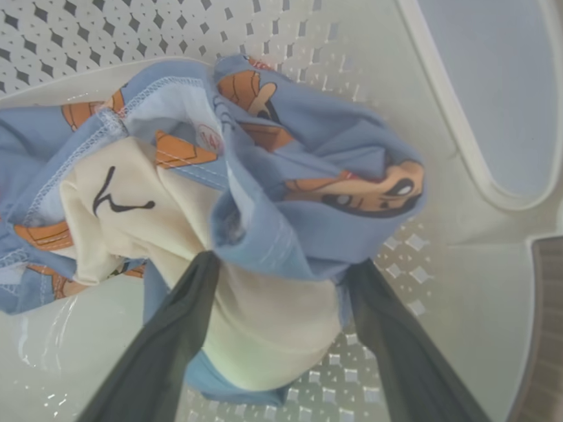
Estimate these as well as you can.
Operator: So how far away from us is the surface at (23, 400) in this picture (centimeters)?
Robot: Around 16.6 cm.
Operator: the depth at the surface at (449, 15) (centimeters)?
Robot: Maybe 23.1 cm.
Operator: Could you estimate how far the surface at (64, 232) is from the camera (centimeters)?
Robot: I'd say 13.9 cm.
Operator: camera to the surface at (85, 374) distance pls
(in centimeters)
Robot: Approximately 17.4 cm.
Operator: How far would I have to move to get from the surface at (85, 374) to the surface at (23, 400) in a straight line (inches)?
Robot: They're about 1.3 in apart.
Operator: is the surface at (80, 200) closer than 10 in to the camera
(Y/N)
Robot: Y
